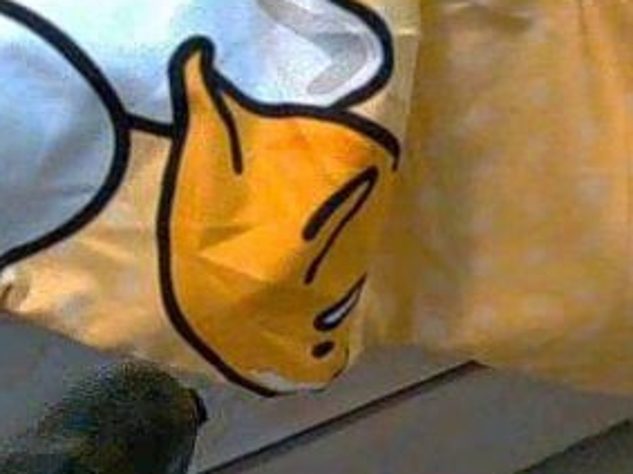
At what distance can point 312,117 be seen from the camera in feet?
1.075

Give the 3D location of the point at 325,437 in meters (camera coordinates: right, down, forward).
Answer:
(0.005, 0.124, 0.551)

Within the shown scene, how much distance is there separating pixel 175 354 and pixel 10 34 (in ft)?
0.403

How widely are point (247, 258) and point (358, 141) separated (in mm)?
57

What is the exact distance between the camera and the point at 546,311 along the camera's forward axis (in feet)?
1.398

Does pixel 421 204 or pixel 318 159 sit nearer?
pixel 318 159

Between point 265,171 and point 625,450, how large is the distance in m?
0.609

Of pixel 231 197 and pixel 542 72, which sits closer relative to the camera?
pixel 231 197

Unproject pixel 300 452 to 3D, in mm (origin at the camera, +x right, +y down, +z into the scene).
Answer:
(-10, 134, 552)

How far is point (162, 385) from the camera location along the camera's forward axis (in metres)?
0.098

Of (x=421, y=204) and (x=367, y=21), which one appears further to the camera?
(x=421, y=204)

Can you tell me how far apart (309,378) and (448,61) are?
14.0 cm

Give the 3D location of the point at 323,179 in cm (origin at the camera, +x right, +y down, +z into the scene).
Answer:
(0.3, -1.9, 32.7)

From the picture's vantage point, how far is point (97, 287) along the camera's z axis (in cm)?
34.1

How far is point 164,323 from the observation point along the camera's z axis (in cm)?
33.6

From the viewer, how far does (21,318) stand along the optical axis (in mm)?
372

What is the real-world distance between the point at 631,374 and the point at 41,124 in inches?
12.31

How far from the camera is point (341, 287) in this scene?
1.149ft

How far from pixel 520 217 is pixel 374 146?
0.111 m

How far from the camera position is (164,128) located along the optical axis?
32.4 cm

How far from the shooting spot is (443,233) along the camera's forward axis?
0.413 metres
